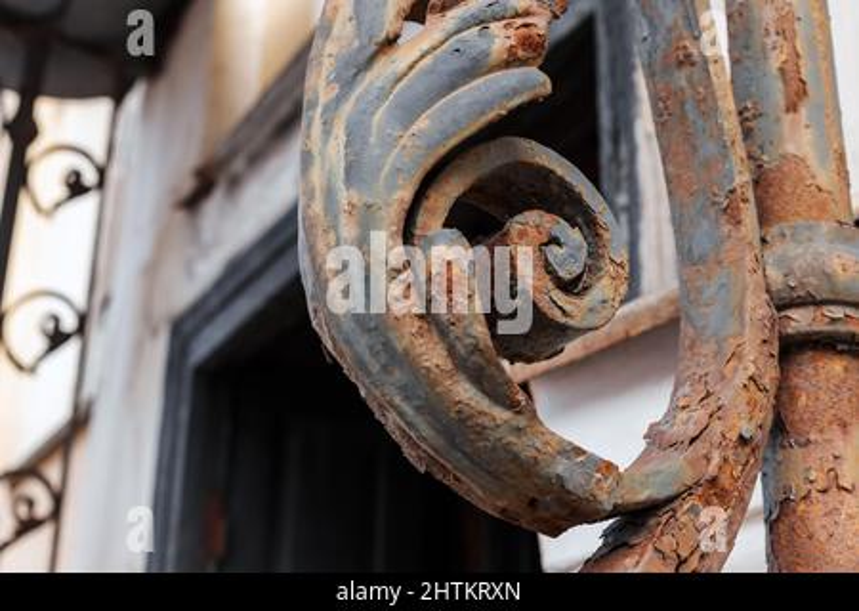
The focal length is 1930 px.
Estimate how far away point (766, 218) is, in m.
1.13
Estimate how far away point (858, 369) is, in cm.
110.8
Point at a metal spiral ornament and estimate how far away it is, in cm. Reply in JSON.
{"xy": [71, 178], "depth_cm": 290.2}
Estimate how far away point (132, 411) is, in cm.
297.4
